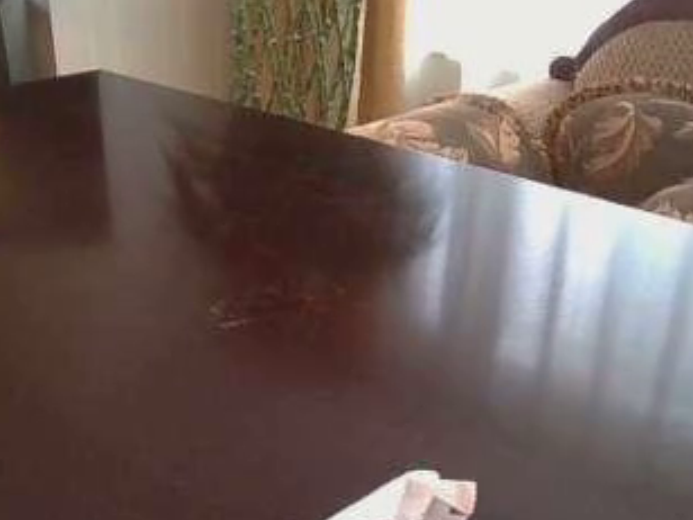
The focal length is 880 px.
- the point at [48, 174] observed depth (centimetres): 49
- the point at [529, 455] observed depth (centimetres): 26
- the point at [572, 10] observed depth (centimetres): 237
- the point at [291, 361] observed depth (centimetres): 31
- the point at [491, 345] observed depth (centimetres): 32
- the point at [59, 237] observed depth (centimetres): 40
